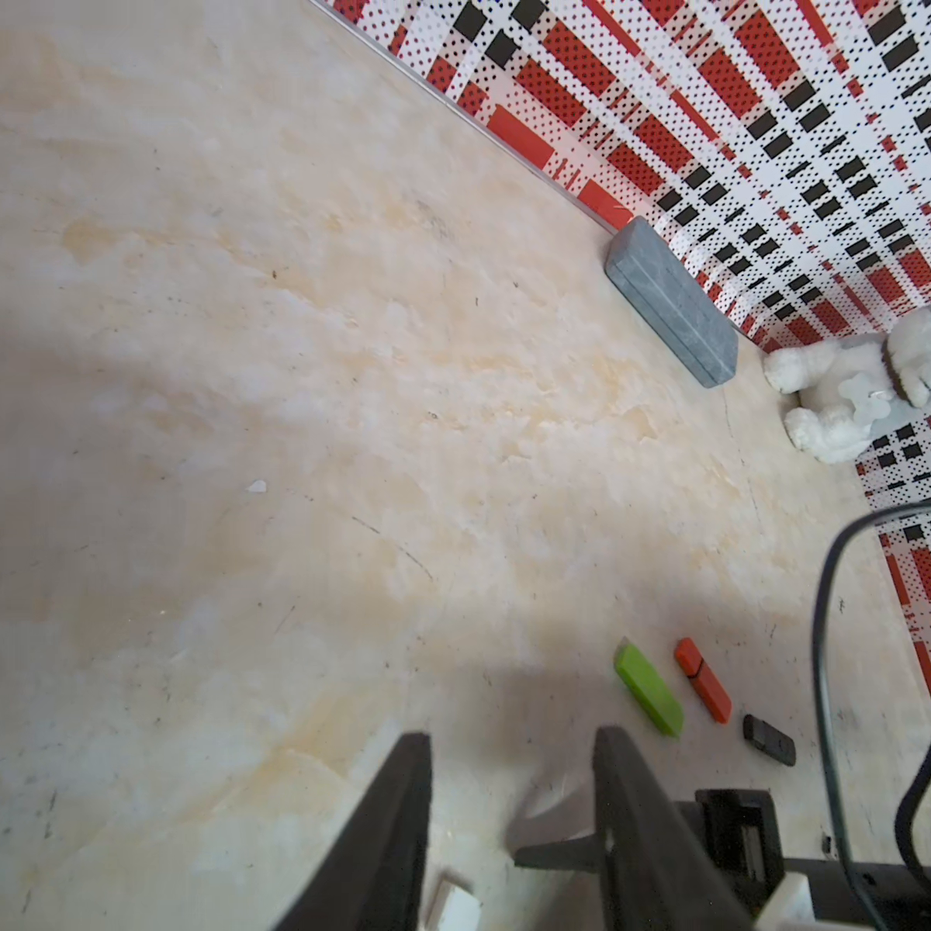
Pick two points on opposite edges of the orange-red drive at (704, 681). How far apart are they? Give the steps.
True size: about 6.1 cm
Opposite edges: (678, 642), (729, 719)
Apparent size = sqrt((729 - 678)^2 + (719 - 642)^2) = 92 px
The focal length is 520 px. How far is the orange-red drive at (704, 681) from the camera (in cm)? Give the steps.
Distance from the camera = focal length * true size / apparent size = 520 * 6.1 / 92 = 34.5 cm
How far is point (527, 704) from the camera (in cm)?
26.6
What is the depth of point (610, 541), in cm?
35.1
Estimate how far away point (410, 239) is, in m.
0.33
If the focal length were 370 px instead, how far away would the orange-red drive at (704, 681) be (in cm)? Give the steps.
Distance from the camera = focal length * true size / apparent size = 370 * 6.1 / 92 = 24.5 cm
